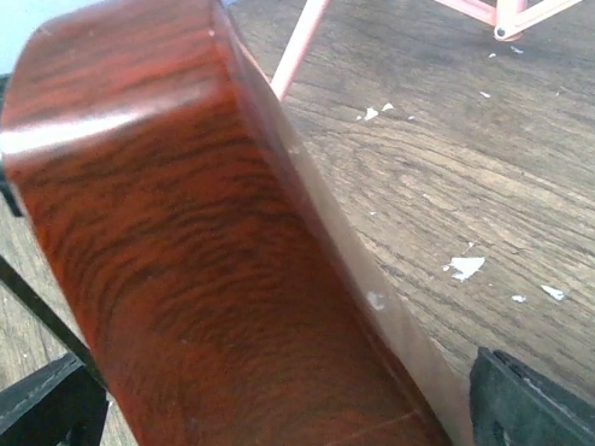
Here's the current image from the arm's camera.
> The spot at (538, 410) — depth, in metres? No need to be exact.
The spot at (538, 410) sits about 0.07 metres away.
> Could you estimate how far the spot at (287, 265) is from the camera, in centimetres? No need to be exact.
6 centimetres, roughly.
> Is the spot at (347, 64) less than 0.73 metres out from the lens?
yes
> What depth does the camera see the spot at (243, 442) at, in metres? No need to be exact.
Approximately 0.08 metres.
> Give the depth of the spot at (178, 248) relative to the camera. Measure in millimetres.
About 60 millimetres.
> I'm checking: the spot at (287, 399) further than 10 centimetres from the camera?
no
